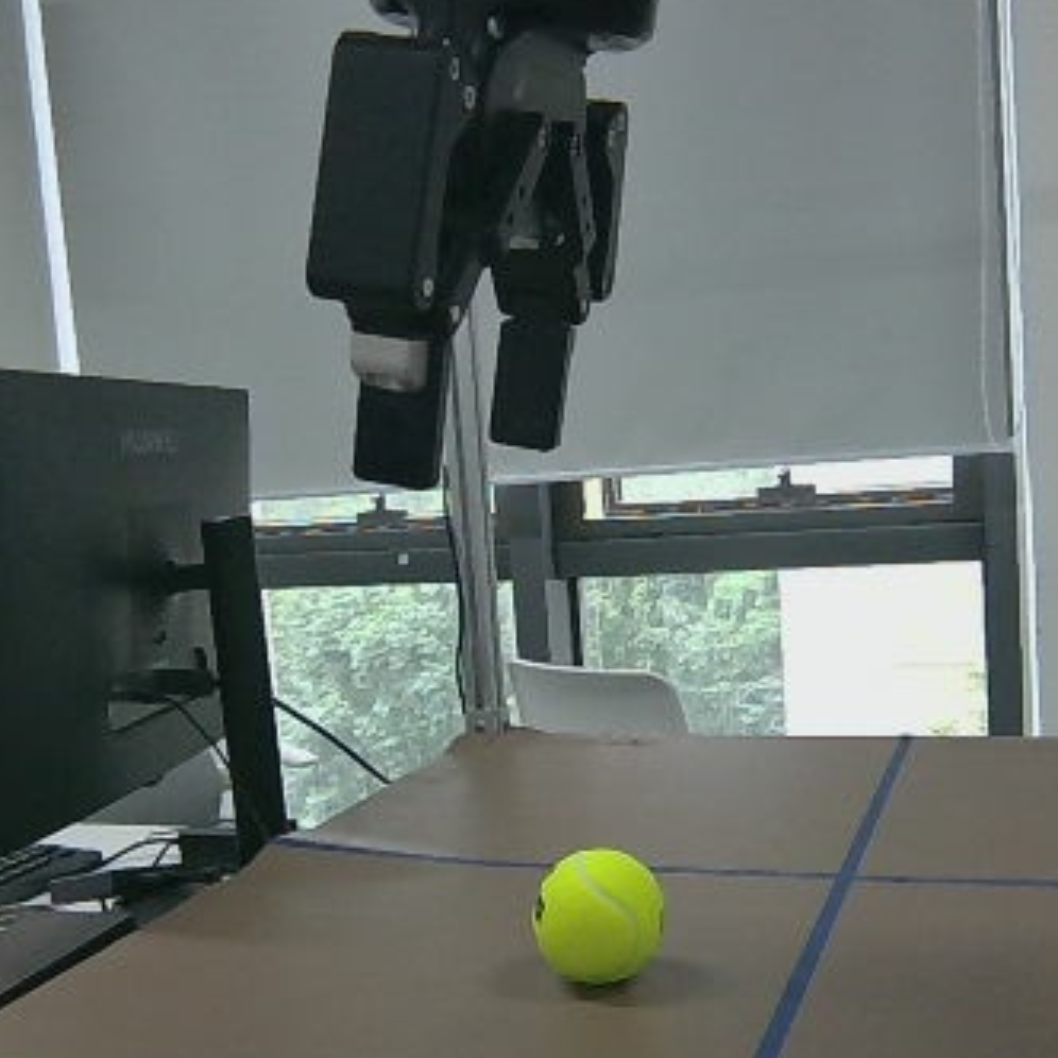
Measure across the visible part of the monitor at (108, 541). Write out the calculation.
Actual size ≈ 31.2 cm
Opposite edges: (103, 381), (117, 802)
Apparent size = √((117 - 103)² + (802 - 381)²) = 421 px
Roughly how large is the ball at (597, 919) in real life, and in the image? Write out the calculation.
Actual size ≈ 6.6 cm
Opposite edges: (597, 849), (597, 983)
Apparent size = 983 - 849 = 134 px
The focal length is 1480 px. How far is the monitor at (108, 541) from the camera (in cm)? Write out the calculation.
Depth = focal length × actual size / apparent size = 1480 × 31.2 / 421 = 109.7 cm
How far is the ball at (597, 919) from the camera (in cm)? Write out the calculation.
Depth = focal length × actual size / apparent size = 1480 × 6.6 / 134 = 72.9 cm
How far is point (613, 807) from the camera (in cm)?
108.4
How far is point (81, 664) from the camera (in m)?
1.050
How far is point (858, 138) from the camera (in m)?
2.351
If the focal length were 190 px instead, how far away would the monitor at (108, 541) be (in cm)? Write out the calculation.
Depth = focal length × actual size / apparent size = 190 × 31.2 / 421 = 14.1 cm
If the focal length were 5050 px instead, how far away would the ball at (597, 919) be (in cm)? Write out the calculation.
Depth = focal length × actual size / apparent size = 5050 × 6.6 / 134 = 248.7 cm
